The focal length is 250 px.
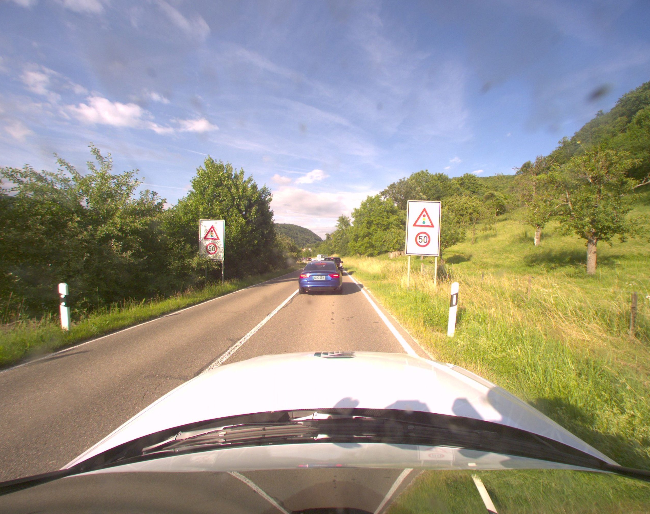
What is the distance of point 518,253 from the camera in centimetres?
1830

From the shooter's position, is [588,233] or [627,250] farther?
[627,250]

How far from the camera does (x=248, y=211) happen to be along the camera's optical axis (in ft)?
60.5

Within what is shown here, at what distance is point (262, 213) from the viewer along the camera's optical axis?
19601 millimetres

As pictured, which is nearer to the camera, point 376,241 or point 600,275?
point 600,275

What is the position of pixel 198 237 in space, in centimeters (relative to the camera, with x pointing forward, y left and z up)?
(1484, 742, 113)

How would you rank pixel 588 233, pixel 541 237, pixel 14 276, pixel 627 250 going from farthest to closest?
pixel 541 237
pixel 627 250
pixel 588 233
pixel 14 276

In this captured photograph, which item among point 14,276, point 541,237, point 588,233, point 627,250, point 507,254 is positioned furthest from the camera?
point 541,237

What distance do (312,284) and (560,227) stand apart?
10.6 metres

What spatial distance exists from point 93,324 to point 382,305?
23.5 ft

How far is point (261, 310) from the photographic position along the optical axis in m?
7.29

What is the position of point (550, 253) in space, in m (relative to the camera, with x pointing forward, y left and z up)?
(15.75, -14.67, 0.21)

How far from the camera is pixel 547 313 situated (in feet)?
18.2

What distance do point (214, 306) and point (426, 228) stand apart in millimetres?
7781

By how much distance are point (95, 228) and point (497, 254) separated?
26.2 meters

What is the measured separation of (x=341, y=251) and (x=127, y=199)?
210ft

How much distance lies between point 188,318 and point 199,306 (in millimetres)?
1729

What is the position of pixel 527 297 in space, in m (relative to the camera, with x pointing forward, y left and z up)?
(6.90, -5.76, -1.14)

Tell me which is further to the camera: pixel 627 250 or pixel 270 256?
pixel 270 256

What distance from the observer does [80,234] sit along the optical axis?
8.30 metres

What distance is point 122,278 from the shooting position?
30.3ft

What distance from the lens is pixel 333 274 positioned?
9.70 metres

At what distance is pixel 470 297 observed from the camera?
710 centimetres
